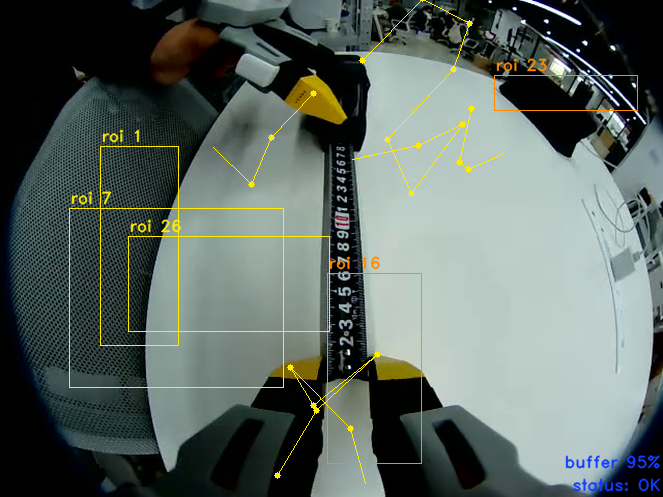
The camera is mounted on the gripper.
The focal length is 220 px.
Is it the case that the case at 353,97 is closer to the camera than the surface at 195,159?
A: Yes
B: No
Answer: A
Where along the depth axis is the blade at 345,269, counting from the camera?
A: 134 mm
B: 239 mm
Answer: A
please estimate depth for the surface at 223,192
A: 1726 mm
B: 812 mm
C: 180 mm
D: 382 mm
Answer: C
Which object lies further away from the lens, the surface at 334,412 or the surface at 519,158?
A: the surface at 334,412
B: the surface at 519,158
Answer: B
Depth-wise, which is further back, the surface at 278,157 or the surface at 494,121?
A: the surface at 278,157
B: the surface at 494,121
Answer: B
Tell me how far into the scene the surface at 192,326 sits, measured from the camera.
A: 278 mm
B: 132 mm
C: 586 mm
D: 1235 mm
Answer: B
